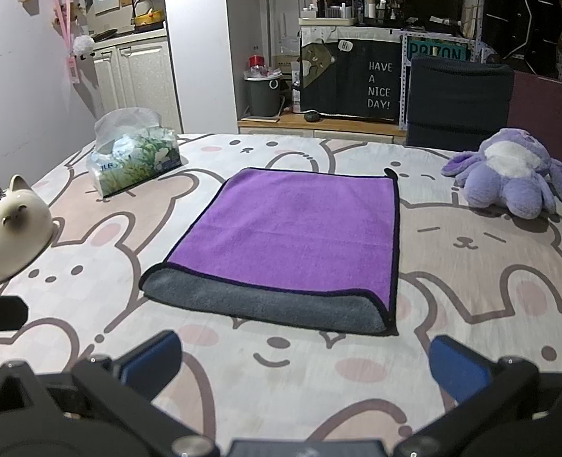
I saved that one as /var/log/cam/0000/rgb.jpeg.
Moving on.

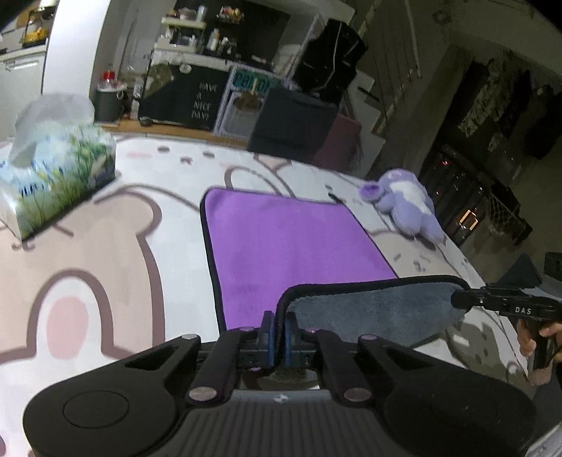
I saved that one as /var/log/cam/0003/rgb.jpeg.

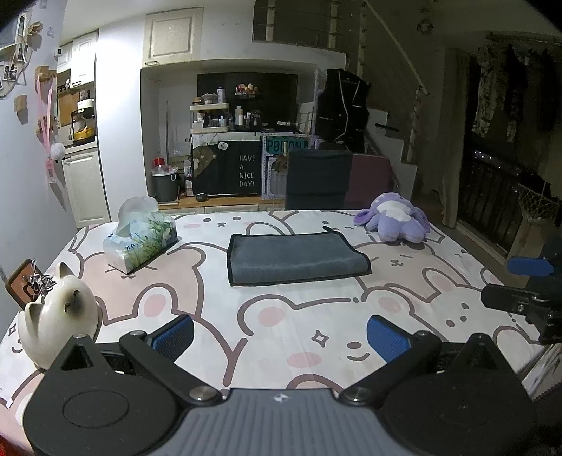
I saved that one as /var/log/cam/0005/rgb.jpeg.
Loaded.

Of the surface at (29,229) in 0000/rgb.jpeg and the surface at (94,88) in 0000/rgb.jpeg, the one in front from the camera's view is the surface at (29,229) in 0000/rgb.jpeg.
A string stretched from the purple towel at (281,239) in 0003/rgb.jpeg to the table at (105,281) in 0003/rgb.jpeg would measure 0.22 m.
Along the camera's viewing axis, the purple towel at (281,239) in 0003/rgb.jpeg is 0.35 m out.
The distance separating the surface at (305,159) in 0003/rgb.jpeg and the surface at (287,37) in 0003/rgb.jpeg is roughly 1.40 m.
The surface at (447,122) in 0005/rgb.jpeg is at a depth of 2.39 m.
